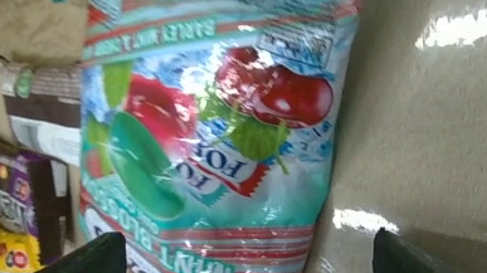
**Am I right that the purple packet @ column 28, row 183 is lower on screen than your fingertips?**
no

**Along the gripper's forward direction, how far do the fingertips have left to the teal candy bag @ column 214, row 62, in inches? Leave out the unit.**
1.6

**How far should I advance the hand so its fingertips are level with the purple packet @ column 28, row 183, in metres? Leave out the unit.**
0.111

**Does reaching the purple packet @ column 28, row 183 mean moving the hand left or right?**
left

